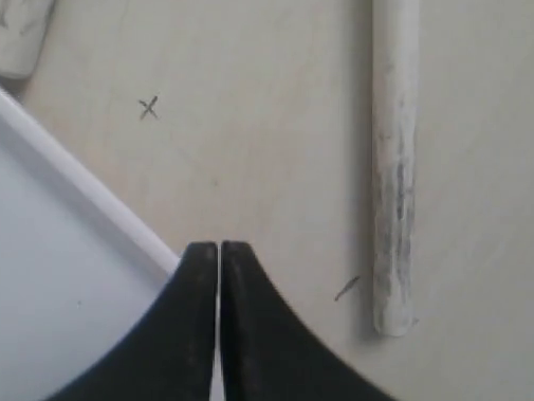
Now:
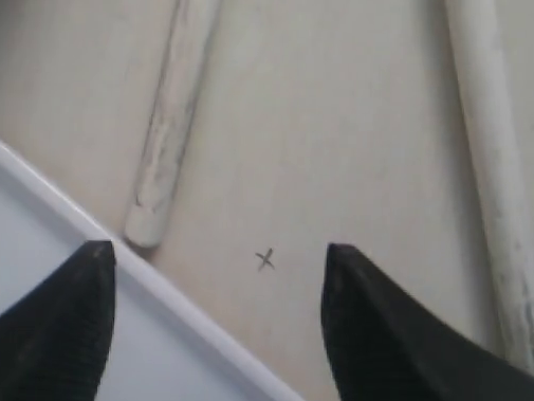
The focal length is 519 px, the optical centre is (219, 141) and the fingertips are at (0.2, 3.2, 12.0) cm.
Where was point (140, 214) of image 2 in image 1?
[4, 36]
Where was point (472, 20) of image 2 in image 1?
out of view
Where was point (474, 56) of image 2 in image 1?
out of view
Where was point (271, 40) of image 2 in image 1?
out of view
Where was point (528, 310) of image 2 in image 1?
[400, 169]
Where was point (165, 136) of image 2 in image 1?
out of view
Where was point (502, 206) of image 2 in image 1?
[394, 59]
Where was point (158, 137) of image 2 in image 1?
out of view
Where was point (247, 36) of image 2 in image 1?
out of view
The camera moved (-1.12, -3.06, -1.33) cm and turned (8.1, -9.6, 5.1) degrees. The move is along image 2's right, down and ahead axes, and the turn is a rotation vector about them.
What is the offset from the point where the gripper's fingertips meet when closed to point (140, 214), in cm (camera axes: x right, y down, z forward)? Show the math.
In image 1: (4, 36)
Lens distortion: small
With the camera's turn undone = (4, 36) rotated by (-8.1, 9.6, -5.1) degrees = (98, 129)
Shift in y = 129 − 214 = -85 px
Pixels from centre = 129 − 141 = -12 px
Depth = (focal length × move down − pixels from centre × move ahead) / shift = (519 × (-3.06) − (-12) × (-1.33)) / (-85) = (-1588.14 − 15.96) / (-85) = -1604.1 / (-85) = 18.9 cm
Right of the camera = (x − centre x) × depth / focal length = (140 − 219) × 18.9 / 519 = -2.9 cm
Down from the camera = (y − centre y) × depth / focal length = (214 − 141) × 18.9 / 519 = 2.7 cm
Offset = (right, down, depth) − fingertips = (-2.9, 2.7, 18.9) − (0.2, 3.2, 12.0) = (-3.1, -0.5, 6.9) cm
Is that point where the fingertips would close? no
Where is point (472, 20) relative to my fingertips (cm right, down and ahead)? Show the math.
In image 1: out of view, so can't triangulate
Depth by eye ≈ 17.4 cm
Right of the camera = (x − centre x) × depth / focal length = (472 − 219) × 17.4 / 519 = 8.5 cm
Down from the camera = (y − centre y) × depth / focal length = (20 − 141) × 17.4 / 519 = -4.1 cm
Offset = (right, down, depth) − fingertips = (8.5, -4.1, 17.4) − (0.2, 3.2, 12.0) = (8.3, -7.3, 5.4) cm
Is that point where the fingertips would close? no
